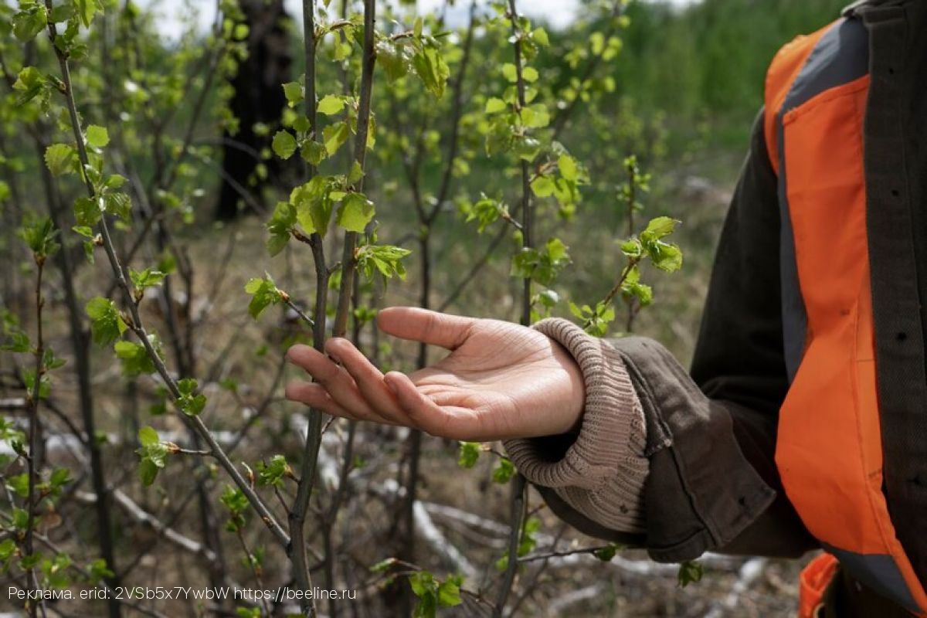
### distance from camera to the beige knit cuff?
0.720 metres

### Is it more than 1.8 metres from the camera to the point at <701, 431>? Answer yes or no.
no

### what depth is the point at <731, 511> at
0.772 metres

